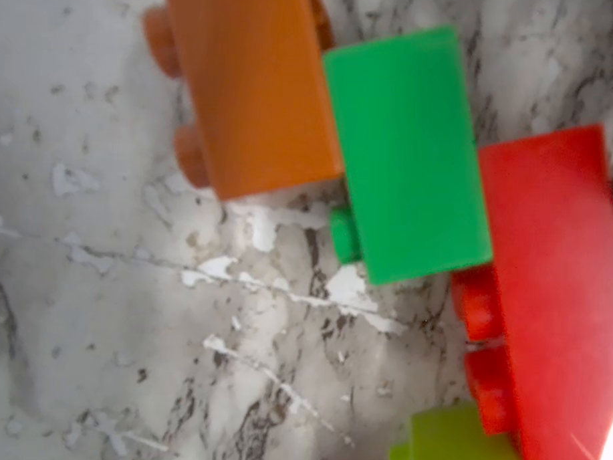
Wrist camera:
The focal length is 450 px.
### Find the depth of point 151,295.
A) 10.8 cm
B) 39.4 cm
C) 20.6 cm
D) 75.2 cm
A) 10.8 cm

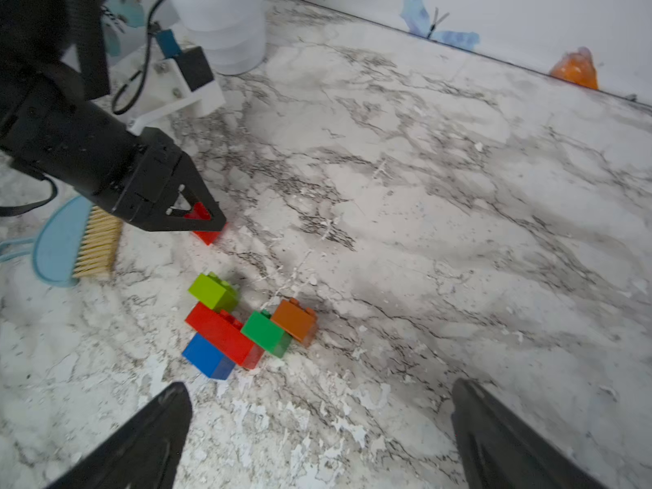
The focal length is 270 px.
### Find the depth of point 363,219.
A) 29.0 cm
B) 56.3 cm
A) 29.0 cm

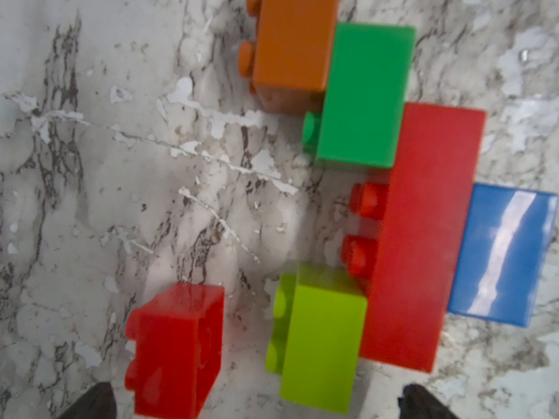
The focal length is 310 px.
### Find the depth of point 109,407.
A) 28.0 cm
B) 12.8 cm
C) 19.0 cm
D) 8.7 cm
D) 8.7 cm

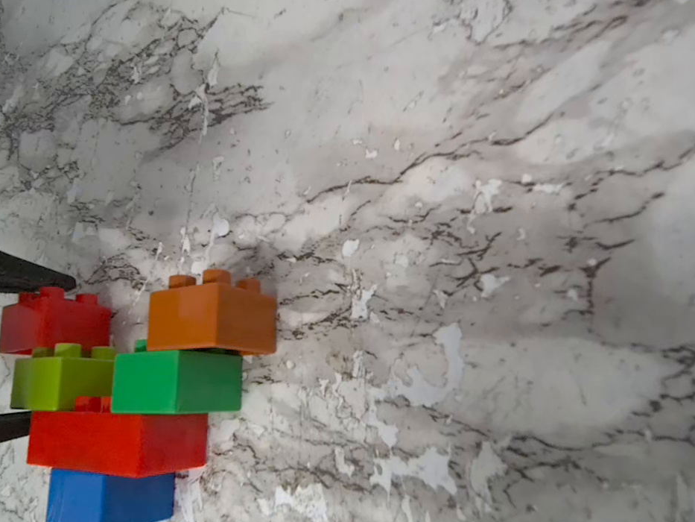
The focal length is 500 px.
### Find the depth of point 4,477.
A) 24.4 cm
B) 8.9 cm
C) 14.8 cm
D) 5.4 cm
A) 24.4 cm

